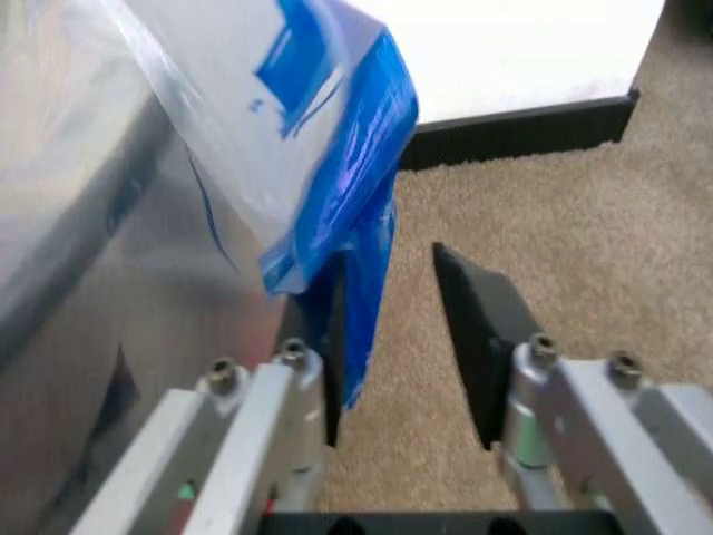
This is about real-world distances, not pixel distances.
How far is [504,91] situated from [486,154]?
6.3 centimetres

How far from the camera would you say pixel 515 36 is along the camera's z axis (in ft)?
1.28

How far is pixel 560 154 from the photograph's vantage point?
0.47 m

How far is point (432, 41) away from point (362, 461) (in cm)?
32.4

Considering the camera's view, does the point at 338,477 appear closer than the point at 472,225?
Yes

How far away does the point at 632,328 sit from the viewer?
34.3 cm

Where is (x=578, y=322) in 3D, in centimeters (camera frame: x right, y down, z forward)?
(22.2, 4.0, 35.1)

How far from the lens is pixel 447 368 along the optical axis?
1.105 feet

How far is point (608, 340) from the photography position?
339 mm

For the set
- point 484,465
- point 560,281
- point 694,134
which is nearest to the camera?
point 484,465

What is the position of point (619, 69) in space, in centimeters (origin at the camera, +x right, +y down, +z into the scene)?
(32.0, -17.7, 42.6)

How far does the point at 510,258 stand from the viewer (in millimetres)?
397

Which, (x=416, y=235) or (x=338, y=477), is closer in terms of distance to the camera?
(x=338, y=477)

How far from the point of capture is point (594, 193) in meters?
0.44

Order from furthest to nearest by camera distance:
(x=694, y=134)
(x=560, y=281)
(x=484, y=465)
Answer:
(x=694, y=134), (x=560, y=281), (x=484, y=465)

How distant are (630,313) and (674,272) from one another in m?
0.07

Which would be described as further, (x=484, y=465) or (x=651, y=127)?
(x=651, y=127)

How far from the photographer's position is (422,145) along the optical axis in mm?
457

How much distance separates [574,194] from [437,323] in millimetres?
227

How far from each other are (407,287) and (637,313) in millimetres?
226

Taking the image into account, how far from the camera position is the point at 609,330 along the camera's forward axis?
344 millimetres

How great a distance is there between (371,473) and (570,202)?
0.34 meters

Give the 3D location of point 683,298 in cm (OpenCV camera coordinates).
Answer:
(33.1, 2.3, 35.6)
